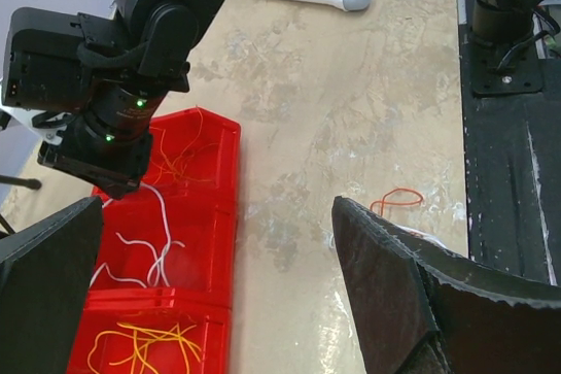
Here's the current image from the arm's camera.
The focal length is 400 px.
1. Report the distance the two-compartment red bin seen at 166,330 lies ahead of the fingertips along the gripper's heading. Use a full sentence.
The approach-axis offset between the TCP and the two-compartment red bin seen at 166,330 is 0.057 m.
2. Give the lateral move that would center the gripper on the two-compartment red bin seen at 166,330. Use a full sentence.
Measured left/right from the fingertips, the two-compartment red bin seen at 166,330 sits 0.071 m to the left.
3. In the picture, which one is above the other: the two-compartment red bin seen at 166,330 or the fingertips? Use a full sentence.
In the picture, the fingertips are above the two-compartment red bin seen at 166,330.
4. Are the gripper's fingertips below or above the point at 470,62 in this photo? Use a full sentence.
In the photo, the gripper's fingertips are below the point at 470,62.
